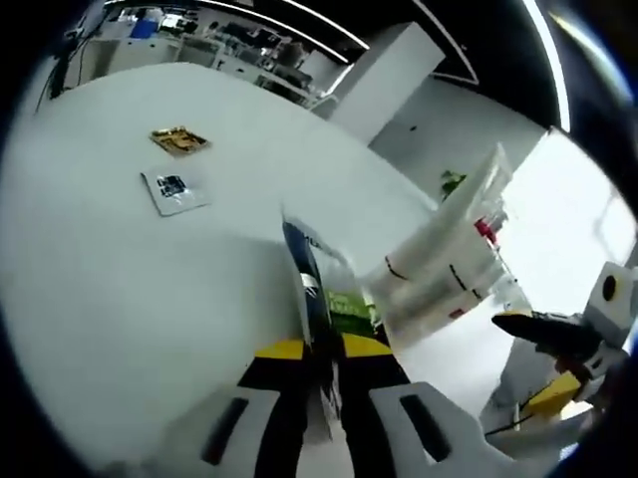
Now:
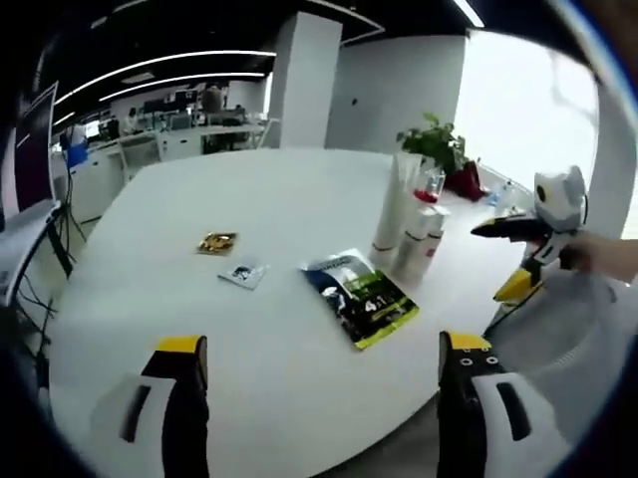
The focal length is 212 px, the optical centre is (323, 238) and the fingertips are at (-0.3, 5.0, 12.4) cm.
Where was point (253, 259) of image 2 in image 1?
[202, 178]
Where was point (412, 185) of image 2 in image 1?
[478, 212]
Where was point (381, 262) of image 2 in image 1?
[381, 290]
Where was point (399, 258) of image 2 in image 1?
[418, 299]
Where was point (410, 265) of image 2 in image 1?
[423, 318]
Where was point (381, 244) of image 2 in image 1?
[398, 266]
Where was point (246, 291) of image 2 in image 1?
[156, 213]
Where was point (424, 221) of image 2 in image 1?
[484, 267]
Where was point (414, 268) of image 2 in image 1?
[422, 322]
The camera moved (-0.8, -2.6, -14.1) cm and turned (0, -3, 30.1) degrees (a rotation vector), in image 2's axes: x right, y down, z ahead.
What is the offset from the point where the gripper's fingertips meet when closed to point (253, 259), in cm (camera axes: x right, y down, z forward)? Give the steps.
In image 1: (202, 178)
Lens distortion: too large to triangulate
Estimated depth ≈ 32.1 cm
Right of the camera ≈ -11.0 cm
Down from the camera ≈ 3.3 cm
Offset = (right, down, depth) - fingertips = (-11.0, 3.3, 32.1) - (-0.3, 5.0, 12.4) = (-10.7, -1.7, 19.7) cm
Between the fingers? no
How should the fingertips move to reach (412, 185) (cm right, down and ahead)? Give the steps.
In image 1: (478, 212)
Lens distortion: too large to triangulate
Estimated depth ≈ 28.3 cm
Right of the camera ≈ 12.9 cm
Down from the camera ≈ -7.7 cm
Offset = (right, down, depth) - fingertips = (12.9, -7.7, 28.3) - (-0.3, 5.0, 12.4) = (13.2, -12.7, 15.9) cm
Between the fingers? no
